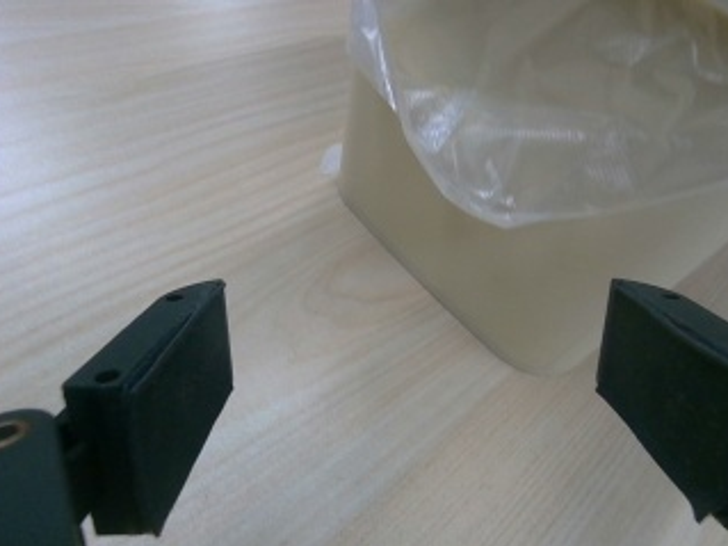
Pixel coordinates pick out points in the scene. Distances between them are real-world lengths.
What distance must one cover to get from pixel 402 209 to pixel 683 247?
100 millimetres

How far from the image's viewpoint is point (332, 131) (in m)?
0.267

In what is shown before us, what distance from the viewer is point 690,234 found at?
0.130 metres

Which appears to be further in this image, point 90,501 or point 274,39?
point 274,39

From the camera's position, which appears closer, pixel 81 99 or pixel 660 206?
pixel 660 206

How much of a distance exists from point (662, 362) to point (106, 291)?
0.177 m

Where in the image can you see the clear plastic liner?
(603, 101)

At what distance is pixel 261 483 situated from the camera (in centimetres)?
15.2

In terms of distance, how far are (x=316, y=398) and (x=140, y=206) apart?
4.41 inches

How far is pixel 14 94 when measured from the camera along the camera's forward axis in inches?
9.44

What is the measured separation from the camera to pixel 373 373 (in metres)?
0.182

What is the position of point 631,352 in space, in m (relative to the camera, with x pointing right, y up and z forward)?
(0.047, -0.014, 0.086)

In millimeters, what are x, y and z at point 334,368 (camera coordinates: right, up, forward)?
(-11, -35, 180)

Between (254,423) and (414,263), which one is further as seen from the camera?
(414,263)

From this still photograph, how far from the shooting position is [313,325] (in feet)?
0.621

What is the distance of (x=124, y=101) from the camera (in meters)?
0.251

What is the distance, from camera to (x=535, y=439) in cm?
17.6

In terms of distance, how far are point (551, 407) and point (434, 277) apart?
67 millimetres
